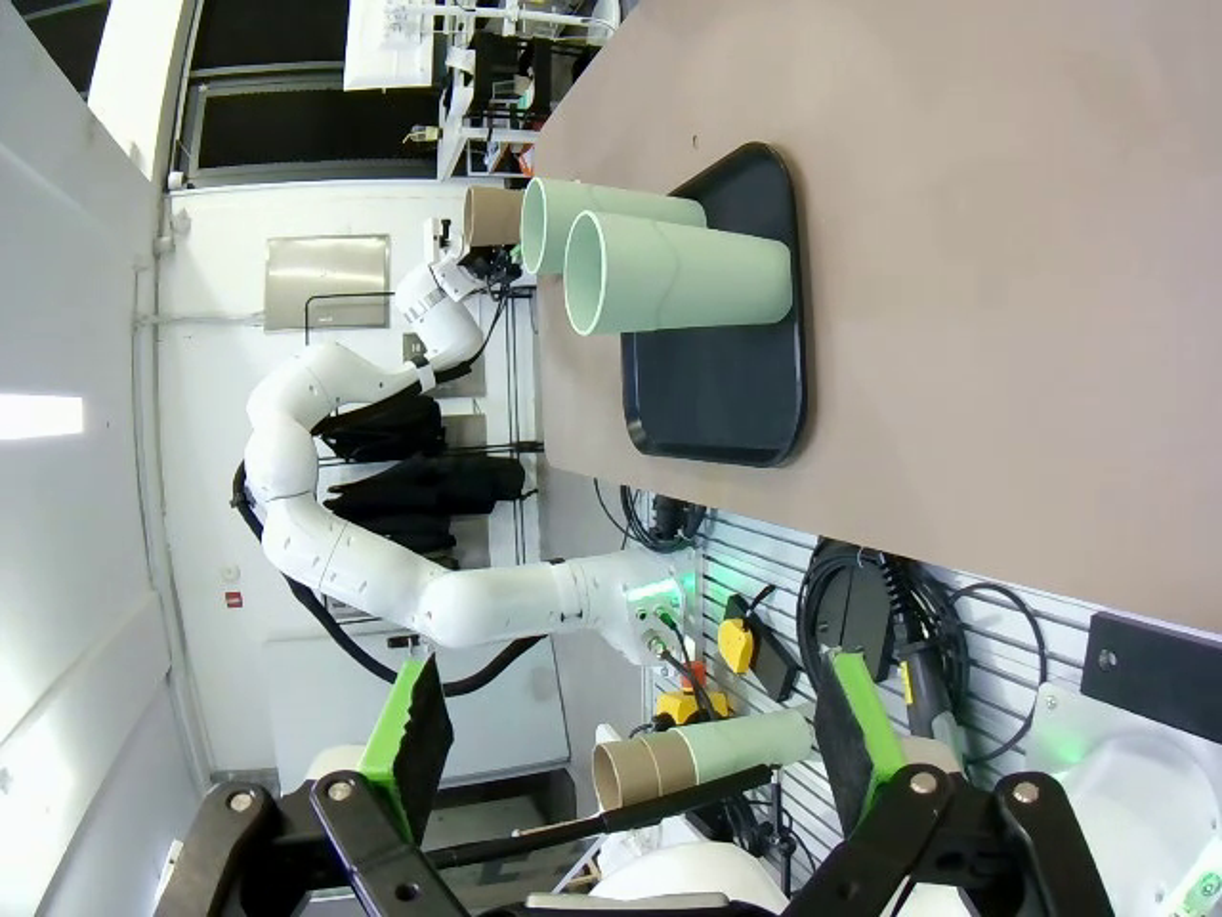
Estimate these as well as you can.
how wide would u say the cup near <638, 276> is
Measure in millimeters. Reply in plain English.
From the image, the width of the cup near <638, 276> is estimated at 74 mm.
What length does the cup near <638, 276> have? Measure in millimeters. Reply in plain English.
The physical length of the cup near <638, 276> comes to roughly 170 mm.
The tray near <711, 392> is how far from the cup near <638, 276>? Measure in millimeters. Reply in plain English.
The actual distance between the cup near <638, 276> and the tray near <711, 392> is close to 216 mm.
